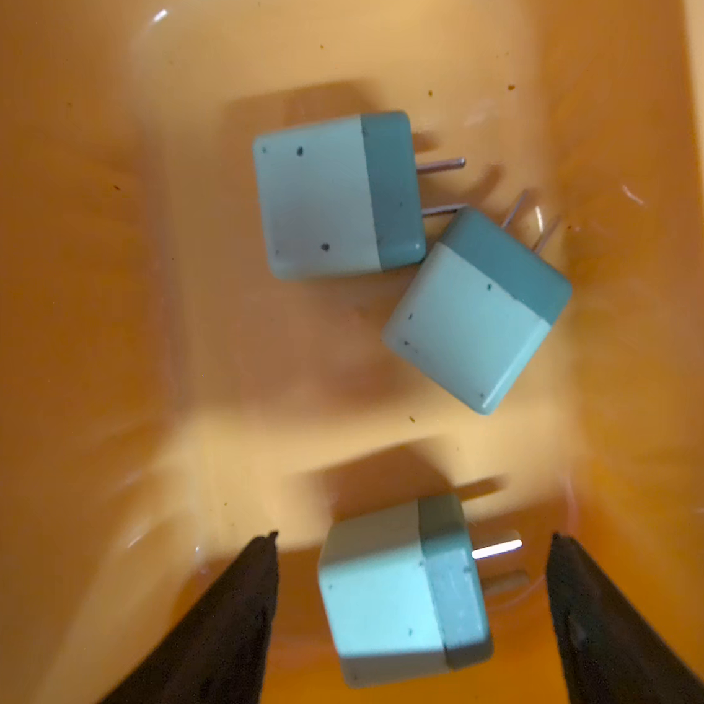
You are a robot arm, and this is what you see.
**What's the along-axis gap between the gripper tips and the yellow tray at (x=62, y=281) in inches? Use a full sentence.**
Only counting the approach direction, the yellow tray at (x=62, y=281) is forward of the fingertip plane by 1.5 inches.

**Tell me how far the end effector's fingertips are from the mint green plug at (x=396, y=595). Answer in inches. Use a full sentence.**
The Euclidean distance from the gripper fingertips to the mint green plug at (x=396, y=595) is 1.4 inches.

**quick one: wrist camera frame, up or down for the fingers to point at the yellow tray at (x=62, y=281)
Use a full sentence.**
To be aimed dead at the yellow tray at (x=62, y=281), I should move in my camera view up.

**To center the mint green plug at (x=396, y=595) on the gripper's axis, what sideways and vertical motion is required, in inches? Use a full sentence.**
To line the gripper up with the mint green plug at (x=396, y=595) in its own frame, it should move 0.1 inches left and 1.3 inches down.

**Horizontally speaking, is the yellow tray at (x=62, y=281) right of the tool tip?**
no

